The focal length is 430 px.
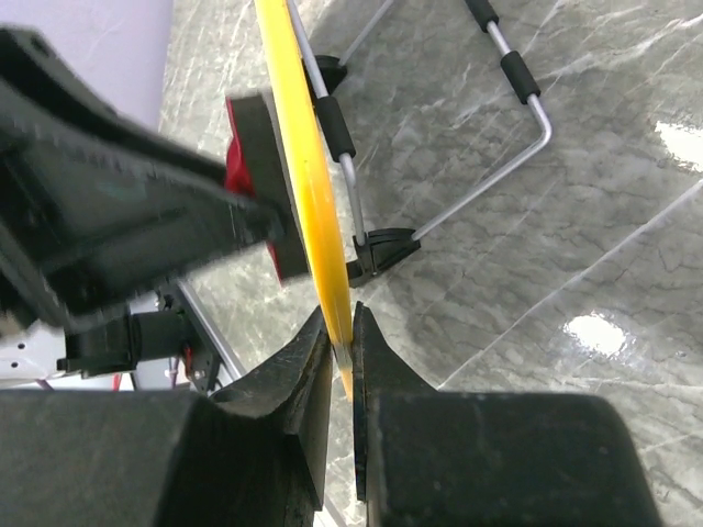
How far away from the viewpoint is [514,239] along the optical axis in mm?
226

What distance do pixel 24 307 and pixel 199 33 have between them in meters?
0.508

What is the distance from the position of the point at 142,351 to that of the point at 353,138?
39.0cm

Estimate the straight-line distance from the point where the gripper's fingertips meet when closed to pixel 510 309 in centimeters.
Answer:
11.6

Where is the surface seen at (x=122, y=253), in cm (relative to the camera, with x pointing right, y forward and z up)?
(-8.3, 15.0, 0.3)

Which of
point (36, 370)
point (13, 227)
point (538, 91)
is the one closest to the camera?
point (13, 227)

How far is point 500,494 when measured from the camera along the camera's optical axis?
2.9 centimetres

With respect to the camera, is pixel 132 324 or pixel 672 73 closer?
pixel 672 73

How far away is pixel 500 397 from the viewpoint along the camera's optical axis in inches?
1.29

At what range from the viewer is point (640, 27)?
18.0 cm

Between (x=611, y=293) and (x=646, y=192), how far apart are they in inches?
1.79

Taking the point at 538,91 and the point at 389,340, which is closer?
the point at 538,91

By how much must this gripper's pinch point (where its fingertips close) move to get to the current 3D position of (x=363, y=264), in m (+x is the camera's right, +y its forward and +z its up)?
(0.007, 0.141, 0.017)

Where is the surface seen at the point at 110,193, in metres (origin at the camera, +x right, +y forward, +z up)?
(-0.083, 0.142, 0.023)

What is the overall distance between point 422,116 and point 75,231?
202 millimetres

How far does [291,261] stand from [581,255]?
0.134 m

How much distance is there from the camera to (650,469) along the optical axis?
7.08 inches

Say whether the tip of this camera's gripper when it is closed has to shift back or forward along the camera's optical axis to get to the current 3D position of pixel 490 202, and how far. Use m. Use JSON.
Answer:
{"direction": "forward", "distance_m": 0.086}

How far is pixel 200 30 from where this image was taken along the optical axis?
537 millimetres

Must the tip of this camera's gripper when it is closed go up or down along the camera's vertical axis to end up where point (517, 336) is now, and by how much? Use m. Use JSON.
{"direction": "down", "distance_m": 0.021}

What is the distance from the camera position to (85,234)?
145mm

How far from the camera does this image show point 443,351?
262 millimetres

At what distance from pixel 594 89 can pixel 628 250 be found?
0.245ft

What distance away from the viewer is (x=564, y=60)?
20.4 cm

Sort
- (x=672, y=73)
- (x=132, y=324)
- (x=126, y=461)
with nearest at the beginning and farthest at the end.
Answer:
(x=126, y=461) < (x=672, y=73) < (x=132, y=324)

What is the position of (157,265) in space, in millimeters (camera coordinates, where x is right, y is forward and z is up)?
(-73, 154, -1)

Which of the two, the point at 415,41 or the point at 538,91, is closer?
the point at 538,91
